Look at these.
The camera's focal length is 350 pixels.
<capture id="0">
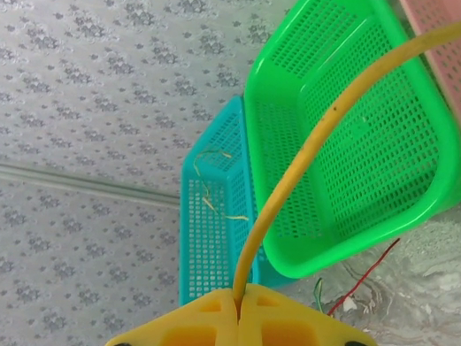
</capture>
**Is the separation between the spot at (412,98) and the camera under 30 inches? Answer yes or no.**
yes

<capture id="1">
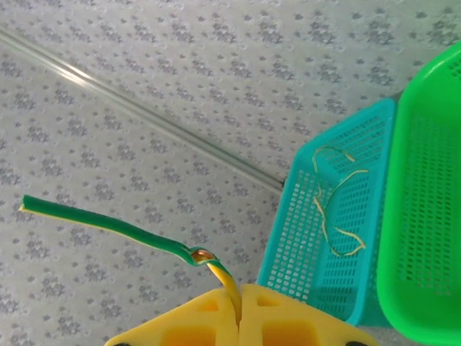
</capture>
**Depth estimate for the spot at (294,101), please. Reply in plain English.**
Around 28.1 inches.

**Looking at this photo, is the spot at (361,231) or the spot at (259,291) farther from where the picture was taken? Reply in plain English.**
That's the spot at (361,231).

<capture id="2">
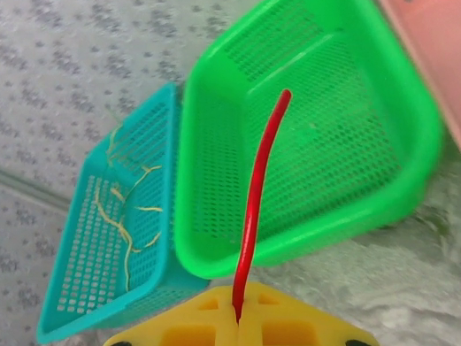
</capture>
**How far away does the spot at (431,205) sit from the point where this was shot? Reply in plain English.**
It's about 11.8 inches away.

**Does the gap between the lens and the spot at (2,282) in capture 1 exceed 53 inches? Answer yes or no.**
no

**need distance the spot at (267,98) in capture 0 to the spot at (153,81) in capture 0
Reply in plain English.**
~9.2 inches

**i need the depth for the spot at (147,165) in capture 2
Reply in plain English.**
Approximately 26.4 inches.

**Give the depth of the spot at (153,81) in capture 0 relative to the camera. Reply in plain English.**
Approximately 26.5 inches.

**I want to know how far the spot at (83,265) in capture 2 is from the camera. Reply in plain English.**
Close to 21.3 inches.

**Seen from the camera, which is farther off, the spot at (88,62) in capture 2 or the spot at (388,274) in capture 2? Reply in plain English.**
The spot at (88,62) in capture 2 is further.

